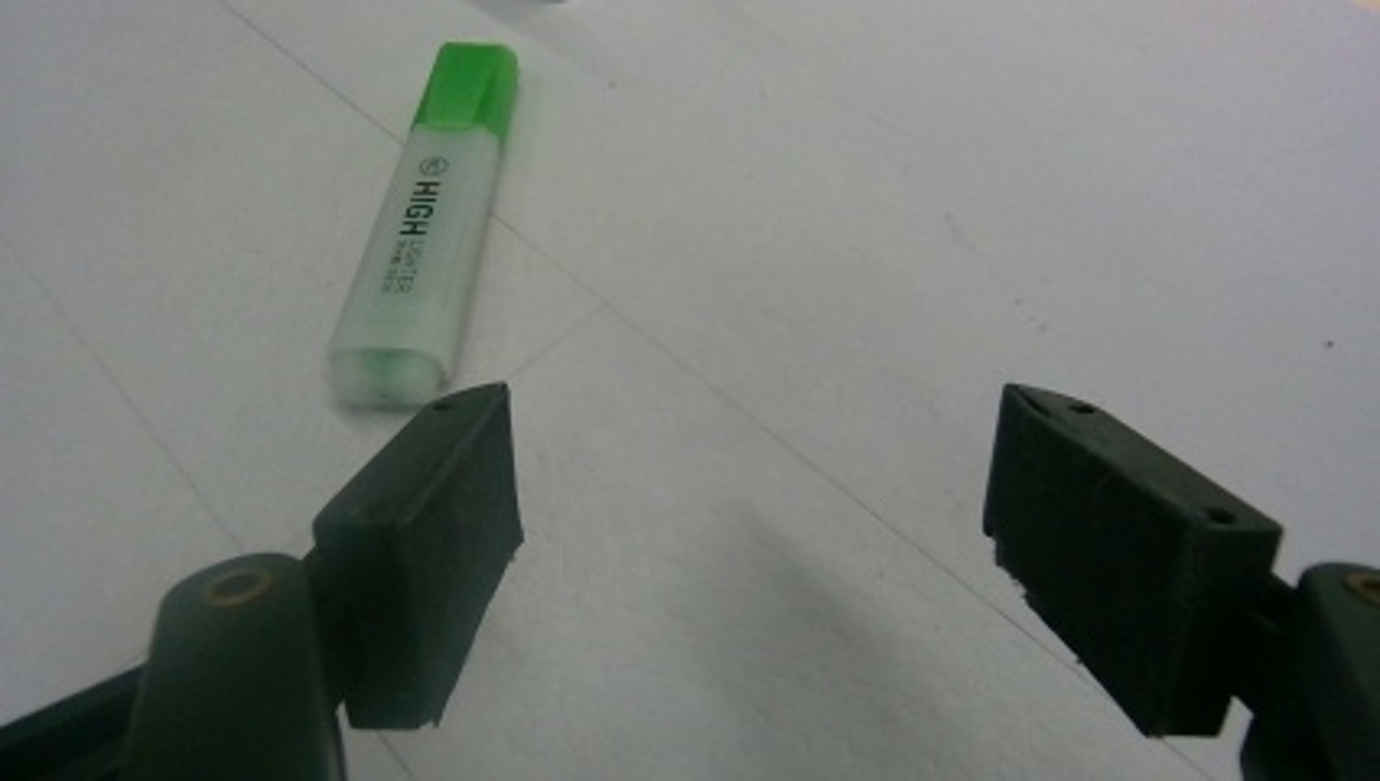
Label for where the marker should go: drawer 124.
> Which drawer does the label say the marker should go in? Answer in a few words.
Drawer 124
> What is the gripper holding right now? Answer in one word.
Nothing
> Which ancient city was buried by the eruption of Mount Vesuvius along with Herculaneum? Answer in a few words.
Pompeii
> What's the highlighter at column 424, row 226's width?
Approximately 0.025 m.
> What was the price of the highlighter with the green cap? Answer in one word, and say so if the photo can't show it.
Unknown
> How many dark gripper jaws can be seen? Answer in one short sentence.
There are two dark gripper jaws in view.
